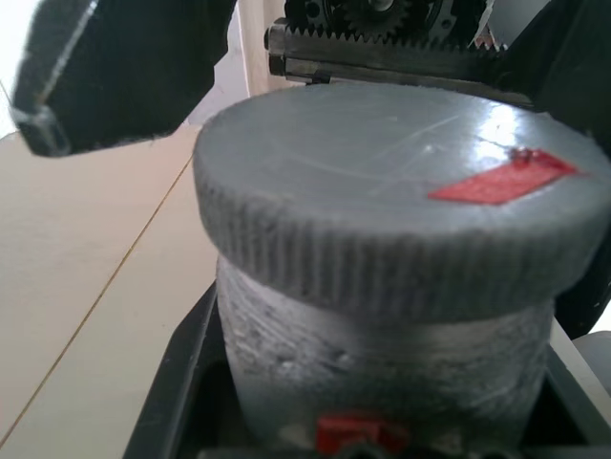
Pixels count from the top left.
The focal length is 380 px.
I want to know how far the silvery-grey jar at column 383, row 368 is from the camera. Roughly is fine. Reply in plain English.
About 5 cm from the camera.
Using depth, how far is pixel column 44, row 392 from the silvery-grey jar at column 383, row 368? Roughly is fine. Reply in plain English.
The distance is about 30 cm.
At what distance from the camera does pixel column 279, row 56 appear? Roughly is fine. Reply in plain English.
10 cm.
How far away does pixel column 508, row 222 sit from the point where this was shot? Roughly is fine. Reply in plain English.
Somewhere near 5 cm.
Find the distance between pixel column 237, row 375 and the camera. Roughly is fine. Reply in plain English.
Roughly 6 cm from the viewpoint.
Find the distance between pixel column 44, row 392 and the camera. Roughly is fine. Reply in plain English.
The depth is 26 cm.
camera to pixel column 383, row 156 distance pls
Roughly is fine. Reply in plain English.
Roughly 6 cm from the viewpoint.
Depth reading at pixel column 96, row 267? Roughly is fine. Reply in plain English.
Maybe 37 cm.
